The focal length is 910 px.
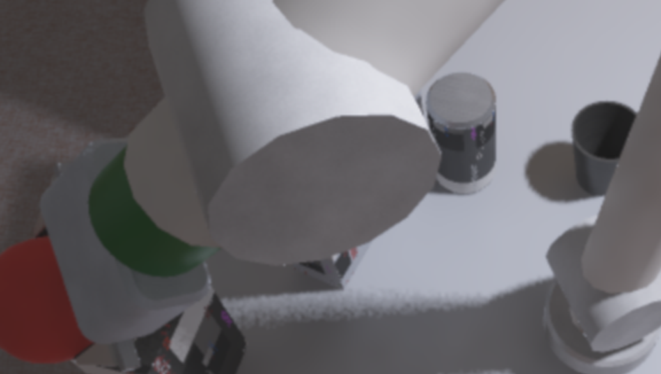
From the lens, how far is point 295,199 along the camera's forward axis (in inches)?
12.33

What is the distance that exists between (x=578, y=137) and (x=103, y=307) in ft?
1.916

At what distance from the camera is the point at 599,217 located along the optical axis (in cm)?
67.3

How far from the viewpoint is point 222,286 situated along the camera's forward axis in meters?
0.919

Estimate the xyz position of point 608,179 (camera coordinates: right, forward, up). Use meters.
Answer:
(0.272, 0.866, 0.008)

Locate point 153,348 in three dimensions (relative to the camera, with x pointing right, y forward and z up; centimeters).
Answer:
(-13.3, 71.3, -12.3)

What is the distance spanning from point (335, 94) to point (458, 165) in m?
0.607

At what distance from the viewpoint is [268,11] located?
31.1cm

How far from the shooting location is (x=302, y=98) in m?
0.289

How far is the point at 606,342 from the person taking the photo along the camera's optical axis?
2.422 ft

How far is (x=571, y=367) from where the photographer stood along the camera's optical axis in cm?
80.9

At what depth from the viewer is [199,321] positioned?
76.7cm

